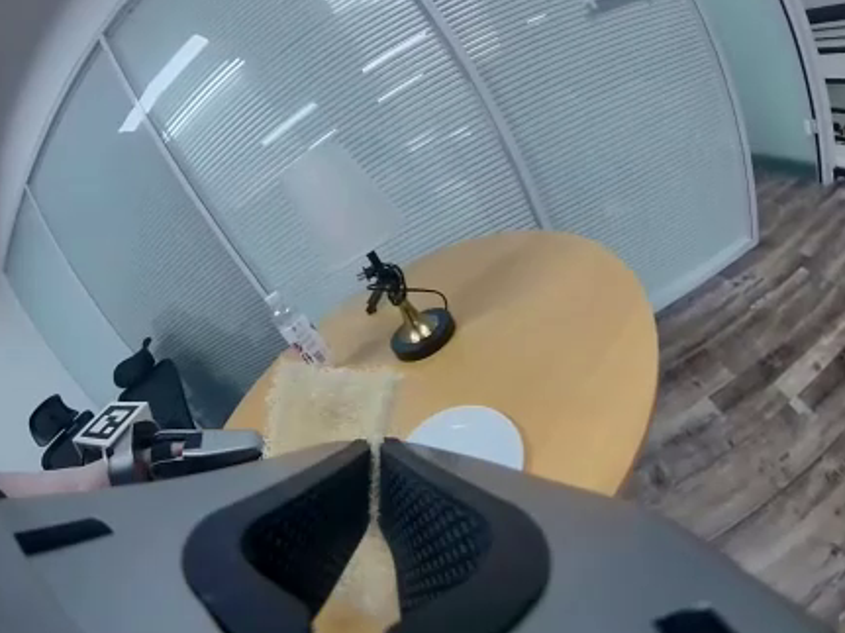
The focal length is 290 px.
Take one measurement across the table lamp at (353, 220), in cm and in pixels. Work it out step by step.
Real span ≈ 38.0 cm
Endpoints: (312, 149), (429, 353)
Span in the image = √((429 − 312)² + (353 − 149)²) = 235 px
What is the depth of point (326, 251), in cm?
44.8
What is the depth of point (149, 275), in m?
1.26
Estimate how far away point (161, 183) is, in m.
1.07
